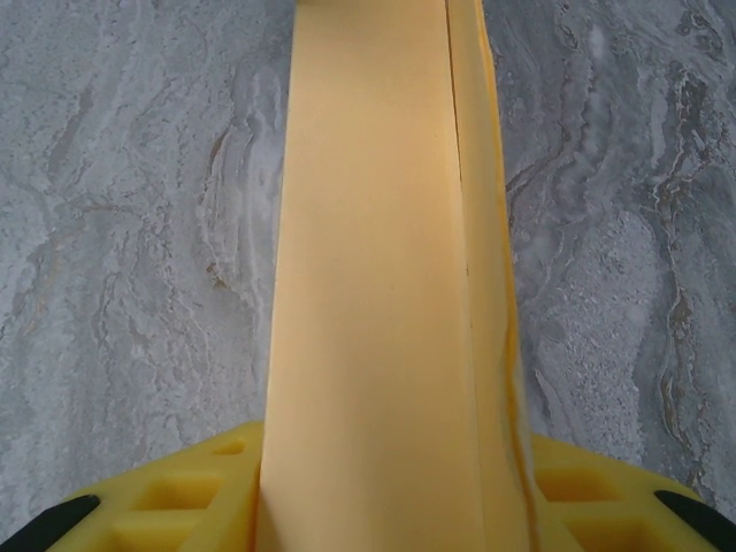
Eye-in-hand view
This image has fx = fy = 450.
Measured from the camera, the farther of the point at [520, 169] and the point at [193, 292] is the point at [520, 169].
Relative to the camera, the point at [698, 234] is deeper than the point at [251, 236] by 83 millimeters.
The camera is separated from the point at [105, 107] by 191 millimeters.
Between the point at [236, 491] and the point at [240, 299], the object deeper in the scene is the point at [240, 299].
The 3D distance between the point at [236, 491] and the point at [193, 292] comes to 124 millimeters.
